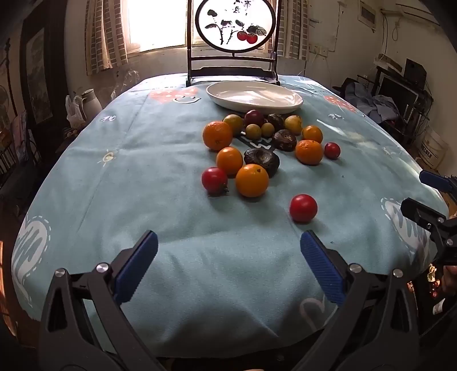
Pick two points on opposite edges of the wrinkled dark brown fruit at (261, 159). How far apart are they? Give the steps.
Actual size ≈ 4.8 cm
Opposite edges: (246, 150), (277, 168)
Size in pixels = √((277 - 246)² + (168 - 150)²) = 36 px
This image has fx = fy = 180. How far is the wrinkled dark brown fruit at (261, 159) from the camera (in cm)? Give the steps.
Depth = focal length × actual size / size in pixels = 180 × 4.8 / 36 = 24.0 cm
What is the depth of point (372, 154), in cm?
28.5
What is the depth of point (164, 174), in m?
0.228
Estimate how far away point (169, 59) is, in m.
0.988
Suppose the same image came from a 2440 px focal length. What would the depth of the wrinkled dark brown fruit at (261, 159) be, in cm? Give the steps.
Depth = focal length × actual size / size in pixels = 2440 × 4.8 / 36 = 325.3 cm
